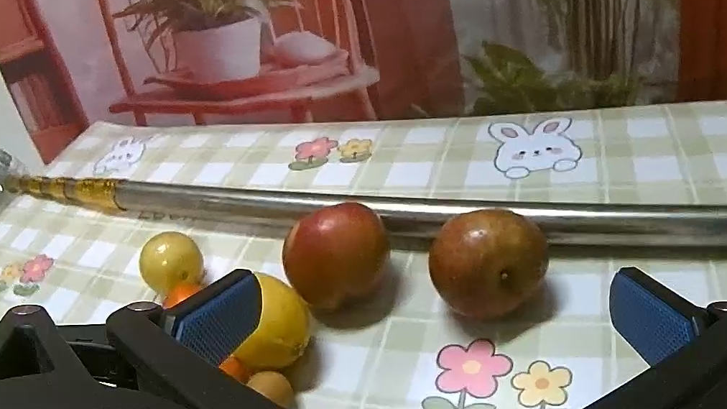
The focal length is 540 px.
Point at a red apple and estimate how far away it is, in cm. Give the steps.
Pixel: (337, 256)
Endpoints: (315, 210), (360, 302)
Apparent size = sqrt((360 - 315)**2 + (302 - 210)**2) = 102 px
Real size ~ 6.2 cm
Distance = focal length * real size / apparent size = 540 * 6.2 / 102 = 32.8 cm
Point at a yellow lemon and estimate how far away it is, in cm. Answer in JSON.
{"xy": [278, 320], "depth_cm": 28.0}
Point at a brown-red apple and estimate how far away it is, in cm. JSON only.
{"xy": [488, 263], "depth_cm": 28.4}
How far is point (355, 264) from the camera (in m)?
0.311
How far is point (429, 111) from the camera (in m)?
0.751
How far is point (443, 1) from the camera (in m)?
0.659
